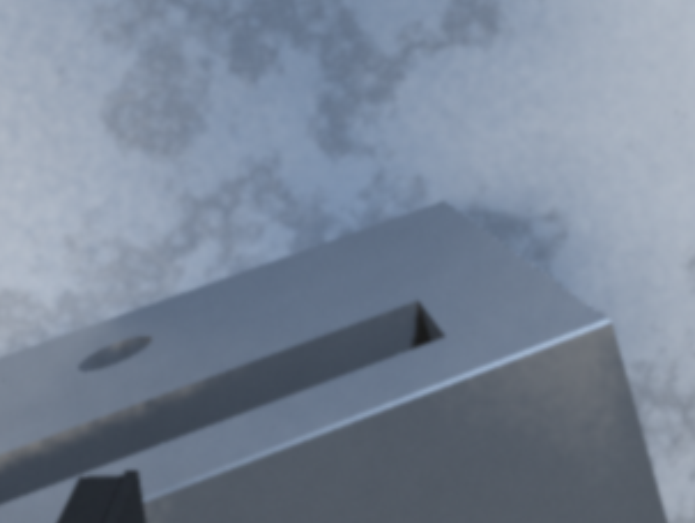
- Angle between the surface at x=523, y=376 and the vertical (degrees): 90 degrees
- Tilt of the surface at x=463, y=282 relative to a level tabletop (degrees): 90 degrees
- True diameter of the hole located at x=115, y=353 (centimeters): 1.7 centimetres
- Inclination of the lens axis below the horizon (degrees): 75 degrees
